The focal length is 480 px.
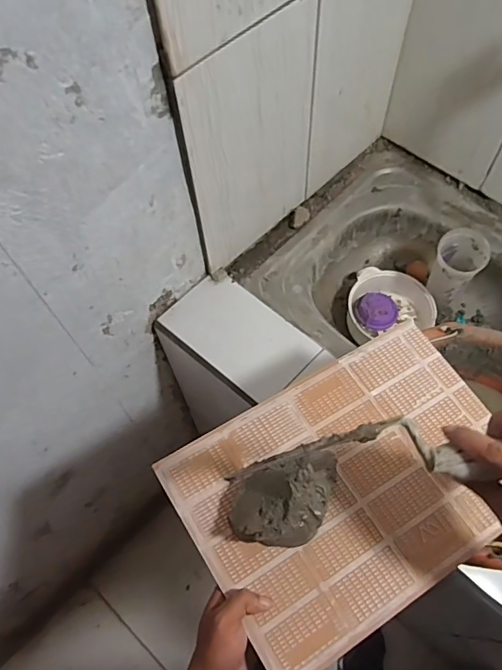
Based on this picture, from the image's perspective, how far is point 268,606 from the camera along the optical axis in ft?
1.33

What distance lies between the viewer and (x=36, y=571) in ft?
3.61

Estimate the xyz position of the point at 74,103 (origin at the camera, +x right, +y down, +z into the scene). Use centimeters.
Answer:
(-17.5, -22.6, 54.3)

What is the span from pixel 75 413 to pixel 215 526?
0.49m

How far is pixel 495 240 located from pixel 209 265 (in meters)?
0.56

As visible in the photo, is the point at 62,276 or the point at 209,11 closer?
the point at 209,11

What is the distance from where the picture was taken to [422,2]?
85.8cm

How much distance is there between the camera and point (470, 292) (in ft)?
3.24

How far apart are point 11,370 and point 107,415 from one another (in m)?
0.28

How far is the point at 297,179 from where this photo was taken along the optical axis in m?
0.92

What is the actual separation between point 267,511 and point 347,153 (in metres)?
0.79

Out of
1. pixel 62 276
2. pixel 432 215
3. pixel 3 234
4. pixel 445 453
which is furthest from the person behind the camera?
pixel 432 215

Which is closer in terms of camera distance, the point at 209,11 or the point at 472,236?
the point at 209,11

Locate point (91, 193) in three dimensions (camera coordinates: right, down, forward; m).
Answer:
(-0.187, -0.160, 0.623)

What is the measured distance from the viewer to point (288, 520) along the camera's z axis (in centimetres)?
40.4

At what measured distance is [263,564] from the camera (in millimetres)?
433

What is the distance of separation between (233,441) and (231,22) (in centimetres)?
47.3

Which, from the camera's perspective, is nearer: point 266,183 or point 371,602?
point 371,602

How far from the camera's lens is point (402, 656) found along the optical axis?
1.10 metres

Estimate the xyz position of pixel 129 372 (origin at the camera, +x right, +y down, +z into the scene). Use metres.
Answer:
(-0.219, 0.077, 0.900)

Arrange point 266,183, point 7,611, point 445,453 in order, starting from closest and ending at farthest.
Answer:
point 445,453 → point 266,183 → point 7,611

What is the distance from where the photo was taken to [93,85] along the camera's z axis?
0.55 metres

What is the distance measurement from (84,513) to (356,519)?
861mm
